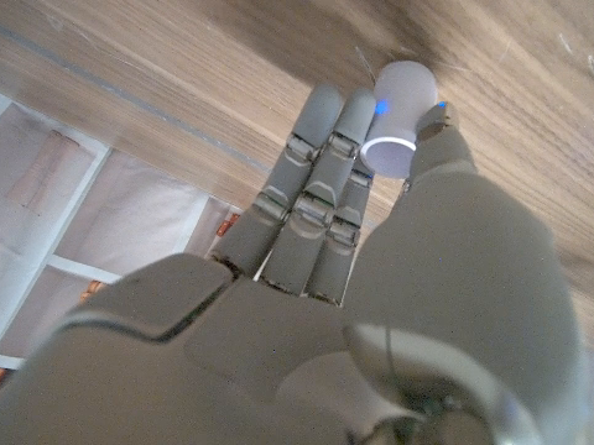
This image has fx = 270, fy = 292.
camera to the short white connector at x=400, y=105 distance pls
118 millimeters
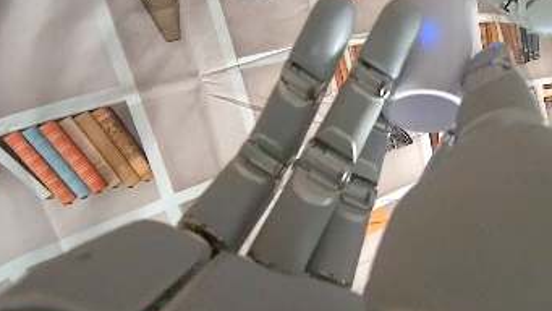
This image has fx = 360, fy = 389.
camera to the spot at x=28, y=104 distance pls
537 millimeters
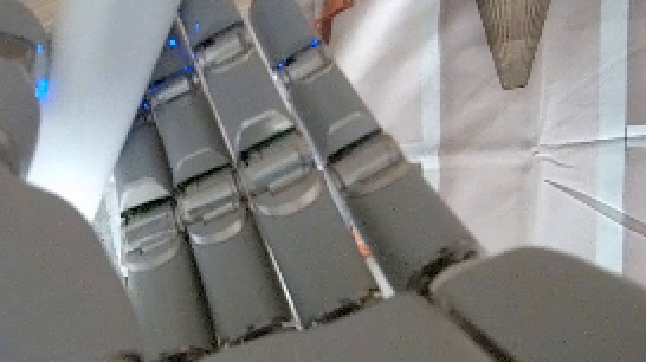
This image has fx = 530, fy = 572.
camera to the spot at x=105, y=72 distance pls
117 millimeters
